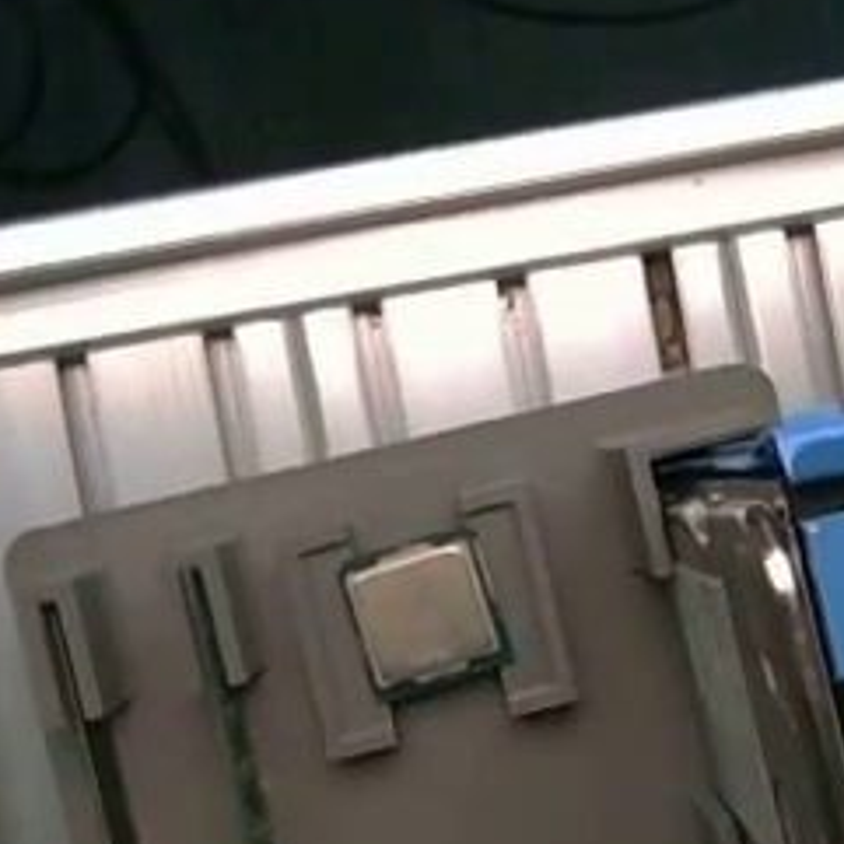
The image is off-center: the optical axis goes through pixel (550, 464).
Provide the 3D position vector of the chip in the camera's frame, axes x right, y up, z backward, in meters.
[-0.034, -0.039, -0.354]
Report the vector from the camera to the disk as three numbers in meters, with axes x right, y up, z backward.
[0.044, -0.025, -0.216]
